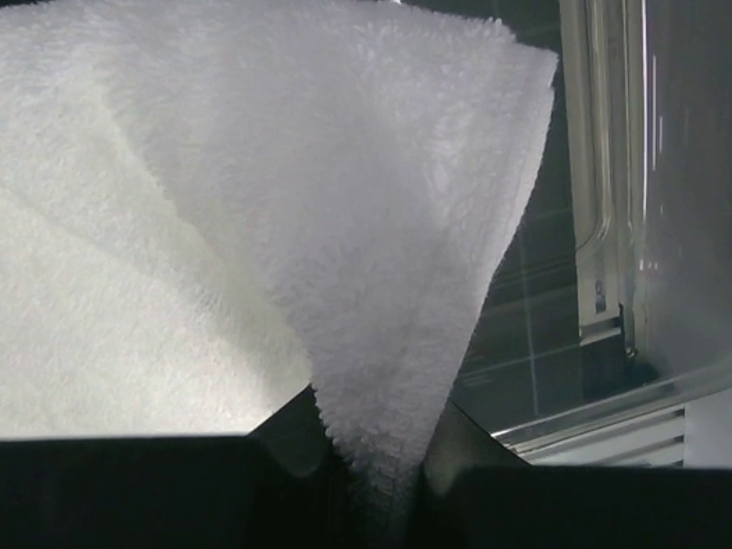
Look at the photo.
At what distance from the camera does the surface at 182,114 appear?
1. 19 centimeters 2. 11 centimeters 3. 7 centimeters
2

Straight-line distance, the surface at 560,256 to the surface at 638,223?
1. 5 centimeters 2. 23 centimeters 3. 14 centimeters 4. 9 centimeters
1

Next: depth of the surface at 582,243 minus depth of the surface at 0,124.
1. 23 centimeters 2. 34 centimeters 3. 50 centimeters
1

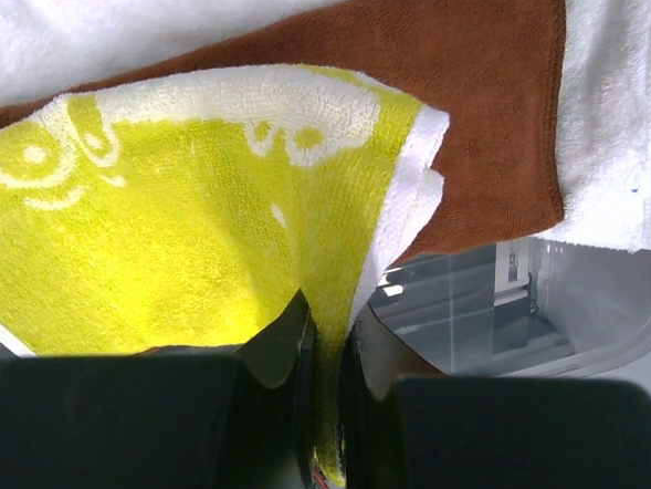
At what distance from the camera does the surface at 258,357 appear?
1. 8 centimeters 2. 4 centimeters
1

Straight-line distance, the surface at 577,82 to the surface at 143,453?
1. 56 centimeters 2. 26 centimeters 3. 120 centimeters 4. 12 centimeters
2

